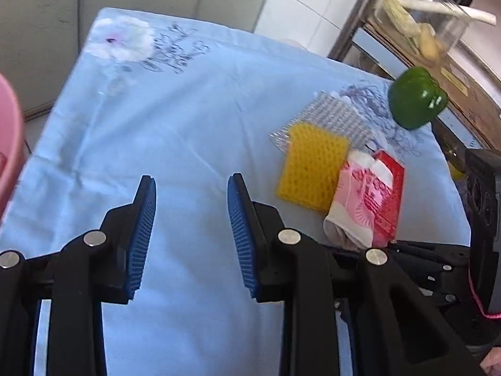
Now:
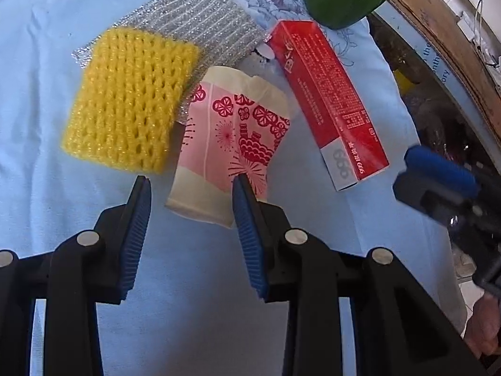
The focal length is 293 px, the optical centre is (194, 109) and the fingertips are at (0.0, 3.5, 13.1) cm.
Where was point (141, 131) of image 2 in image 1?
[324, 184]
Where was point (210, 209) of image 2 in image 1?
[357, 236]
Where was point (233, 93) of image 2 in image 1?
[363, 167]
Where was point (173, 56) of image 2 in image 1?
[337, 143]
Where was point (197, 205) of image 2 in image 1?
[351, 231]
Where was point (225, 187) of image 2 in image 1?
[357, 222]
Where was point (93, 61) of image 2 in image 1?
[293, 141]
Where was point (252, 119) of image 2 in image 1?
[372, 184]
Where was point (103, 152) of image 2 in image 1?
[305, 196]
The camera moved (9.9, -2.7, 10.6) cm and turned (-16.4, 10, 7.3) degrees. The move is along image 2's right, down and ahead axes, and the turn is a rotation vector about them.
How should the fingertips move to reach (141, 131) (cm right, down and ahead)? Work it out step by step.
Match in image 1: (324, 184)
Lens distortion: too large to triangulate
Estimated depth ≈ 14.3 cm
Right of the camera = (x − centre x) × depth / focal length = (141 − 194) × 14.3 / 293 = -2.6 cm
Down from the camera = (y − centre y) × depth / focal length = (131 − 109) × 14.3 / 293 = 1.1 cm
From the fingertips = (right, down, depth) − fingertips = (-2.6, 1.1, 14.3) − (0.0, 3.5, 13.1) = (-2.6, -2.4, 1.2) cm
Would the fingertips close on that exact spot? no
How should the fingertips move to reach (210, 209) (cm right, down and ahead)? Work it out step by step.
Match in image 1: (357, 236)
Lens distortion: too large to triangulate
Estimated depth ≈ 11.8 cm
Right of the camera ≈ 0.7 cm
Down from the camera ≈ 4.2 cm
From the fingertips = (right, down, depth) − fingertips = (0.7, 4.2, 11.8) − (0.0, 3.5, 13.1) = (0.7, 0.7, -1.3) cm
Would the fingertips close on that exact spot? yes
